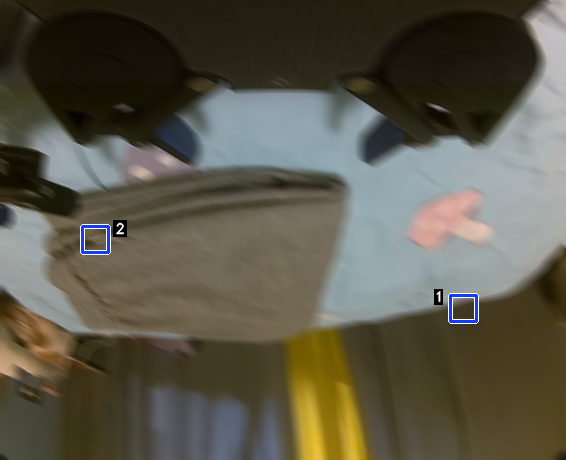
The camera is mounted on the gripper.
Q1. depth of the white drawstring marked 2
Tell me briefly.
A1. About 20.6 cm.

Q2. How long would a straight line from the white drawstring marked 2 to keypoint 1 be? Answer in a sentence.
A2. They're about 139.3 cm apart.

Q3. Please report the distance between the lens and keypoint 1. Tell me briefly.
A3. About 102.7 cm from the camera.

